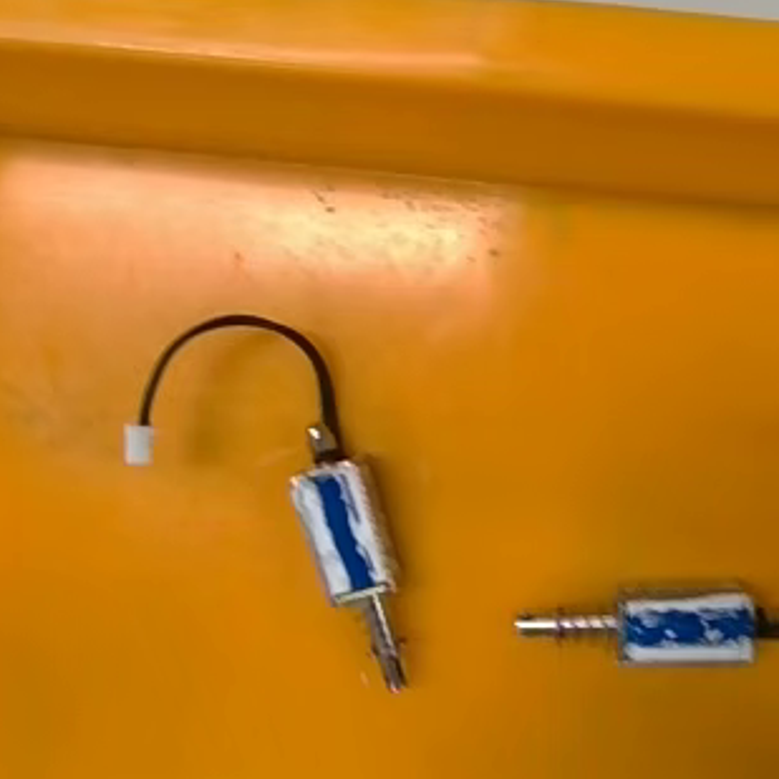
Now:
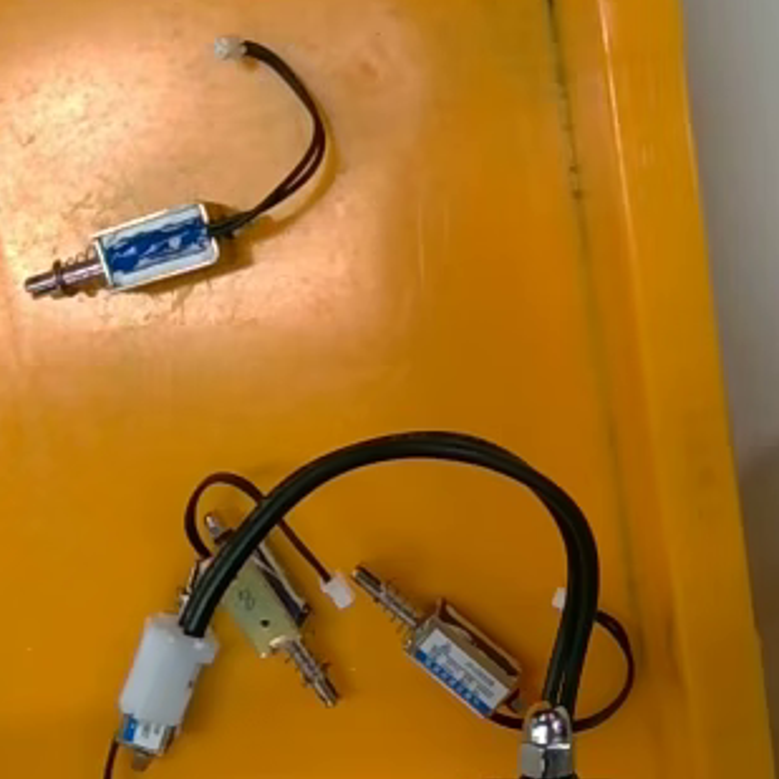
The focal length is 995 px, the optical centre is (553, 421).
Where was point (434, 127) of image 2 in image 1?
out of view
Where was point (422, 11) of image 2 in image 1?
out of view
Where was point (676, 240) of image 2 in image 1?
out of view
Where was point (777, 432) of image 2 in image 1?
out of view
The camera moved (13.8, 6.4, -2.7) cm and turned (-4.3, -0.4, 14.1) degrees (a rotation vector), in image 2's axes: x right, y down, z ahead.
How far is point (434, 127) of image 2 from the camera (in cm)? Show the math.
Match in image 1: out of view, so can't triangulate
Depth by eye ~ 25.4 cm
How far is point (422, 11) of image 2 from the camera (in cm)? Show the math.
Match in image 1: out of view, so can't triangulate
Depth by eye ~ 24.9 cm
